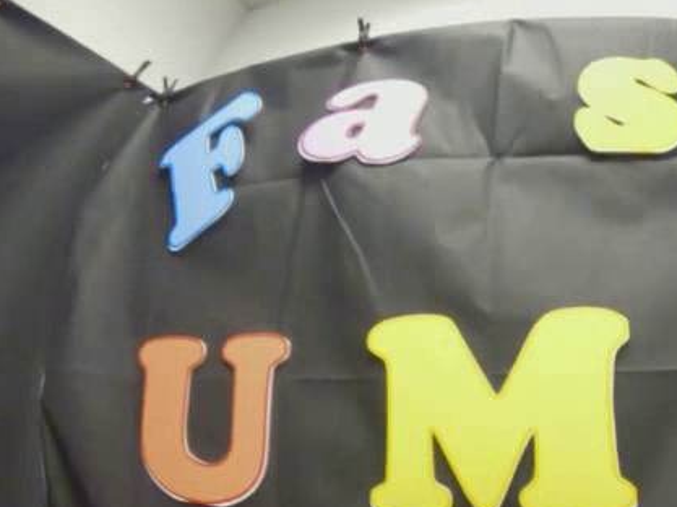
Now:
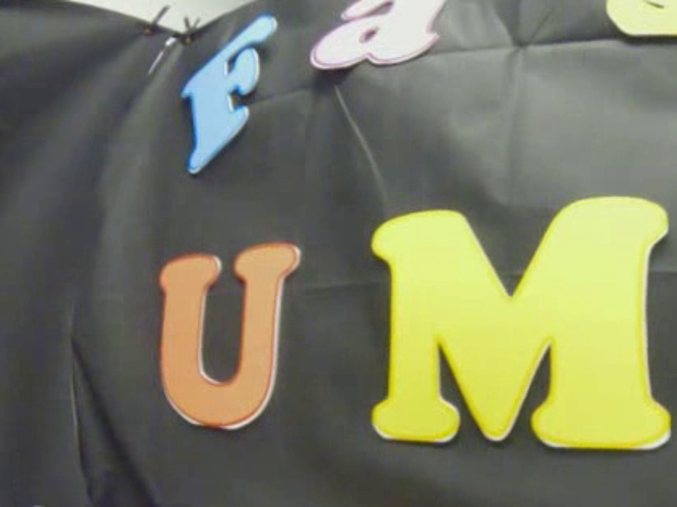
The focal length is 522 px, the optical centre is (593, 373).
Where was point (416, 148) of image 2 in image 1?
[404, 253]
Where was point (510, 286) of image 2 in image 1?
[496, 385]
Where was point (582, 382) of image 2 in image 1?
[561, 466]
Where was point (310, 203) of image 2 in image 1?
[300, 296]
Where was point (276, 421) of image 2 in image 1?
[269, 501]
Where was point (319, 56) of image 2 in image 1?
[306, 146]
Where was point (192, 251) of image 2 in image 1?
[174, 331]
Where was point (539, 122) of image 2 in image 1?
[515, 234]
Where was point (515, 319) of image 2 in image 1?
[501, 413]
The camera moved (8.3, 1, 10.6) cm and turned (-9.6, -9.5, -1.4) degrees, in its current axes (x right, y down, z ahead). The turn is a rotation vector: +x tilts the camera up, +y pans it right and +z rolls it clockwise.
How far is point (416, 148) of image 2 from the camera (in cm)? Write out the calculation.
Match in image 1: (404, 253)
Lens distortion: too large to triangulate
Depth by eye ≈ 63.1 cm
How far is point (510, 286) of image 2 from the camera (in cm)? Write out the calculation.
Match in image 1: (496, 385)
Lens distortion: too large to triangulate
Depth by eye ≈ 60.7 cm
